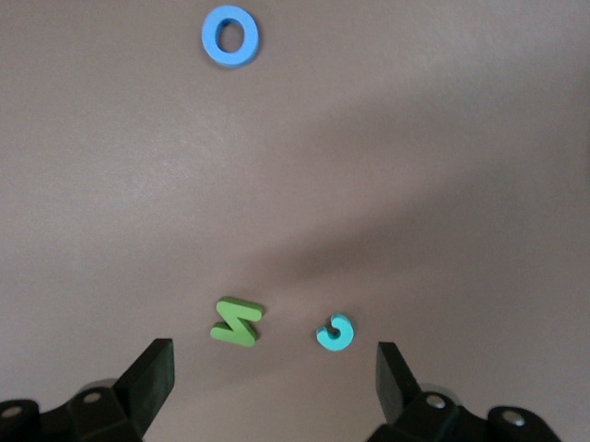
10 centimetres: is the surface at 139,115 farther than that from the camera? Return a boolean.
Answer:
True
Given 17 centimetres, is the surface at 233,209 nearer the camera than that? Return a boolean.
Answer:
False
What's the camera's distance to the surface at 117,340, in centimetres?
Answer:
About 25.8 centimetres.
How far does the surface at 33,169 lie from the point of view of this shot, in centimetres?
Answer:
Depth: 23.2 centimetres.
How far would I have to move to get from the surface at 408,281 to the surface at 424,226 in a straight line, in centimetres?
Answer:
The distance is about 4.0 centimetres.
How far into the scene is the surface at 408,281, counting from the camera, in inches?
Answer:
Its depth is about 9.7 inches.
